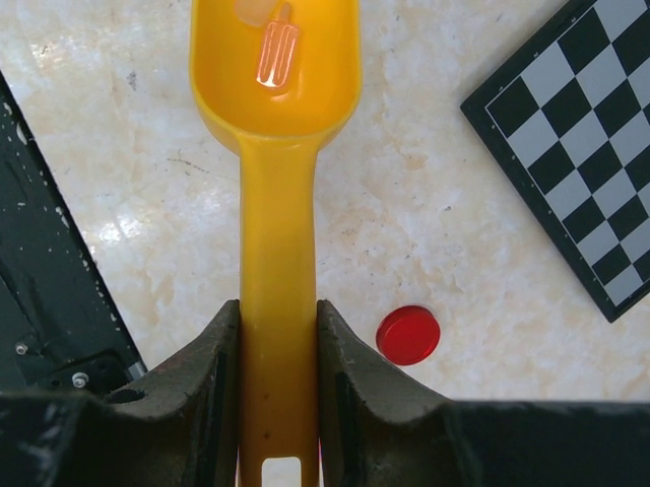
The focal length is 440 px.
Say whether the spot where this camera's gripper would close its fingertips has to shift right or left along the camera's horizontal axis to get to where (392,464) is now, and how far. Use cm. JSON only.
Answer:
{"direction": "right", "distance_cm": 2.3}

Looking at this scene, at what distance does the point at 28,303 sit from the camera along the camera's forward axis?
0.33 meters

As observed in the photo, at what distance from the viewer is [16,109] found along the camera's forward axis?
286 millimetres

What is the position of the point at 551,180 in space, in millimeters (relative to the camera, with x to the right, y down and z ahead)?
(199, -56, 400)

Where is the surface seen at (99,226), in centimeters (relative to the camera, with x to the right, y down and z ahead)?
(-17.6, -1.3, 32.9)

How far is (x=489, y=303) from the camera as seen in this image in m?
0.47

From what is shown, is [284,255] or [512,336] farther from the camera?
[512,336]

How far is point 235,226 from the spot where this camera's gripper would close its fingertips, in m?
0.22

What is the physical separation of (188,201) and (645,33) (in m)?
0.39

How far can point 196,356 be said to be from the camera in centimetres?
9.2

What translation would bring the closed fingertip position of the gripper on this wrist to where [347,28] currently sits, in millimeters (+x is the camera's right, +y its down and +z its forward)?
(22, -95, 2)

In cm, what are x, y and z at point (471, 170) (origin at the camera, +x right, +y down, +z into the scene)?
(12.9, -6.4, 39.9)

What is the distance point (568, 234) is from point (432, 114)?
0.602 ft

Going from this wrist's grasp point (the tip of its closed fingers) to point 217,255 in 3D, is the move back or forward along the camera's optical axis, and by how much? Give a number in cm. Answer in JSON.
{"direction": "forward", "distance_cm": 21.6}

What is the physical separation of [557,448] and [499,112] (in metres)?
0.37

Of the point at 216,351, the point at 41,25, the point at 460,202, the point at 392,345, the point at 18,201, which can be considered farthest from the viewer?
the point at 392,345

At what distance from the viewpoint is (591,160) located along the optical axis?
0.40 meters

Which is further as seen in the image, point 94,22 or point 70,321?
point 70,321

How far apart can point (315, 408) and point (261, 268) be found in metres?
0.04

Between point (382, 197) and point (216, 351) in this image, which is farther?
point (382, 197)

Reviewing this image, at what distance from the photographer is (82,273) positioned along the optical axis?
1.107ft

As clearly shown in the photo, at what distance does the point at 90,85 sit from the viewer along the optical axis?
291 millimetres

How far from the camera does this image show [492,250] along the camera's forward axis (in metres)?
0.44

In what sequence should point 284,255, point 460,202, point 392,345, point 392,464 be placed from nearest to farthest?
point 392,464 → point 284,255 → point 460,202 → point 392,345

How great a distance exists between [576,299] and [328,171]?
0.33 m

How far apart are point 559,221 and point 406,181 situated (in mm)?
154

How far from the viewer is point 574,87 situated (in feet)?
1.21
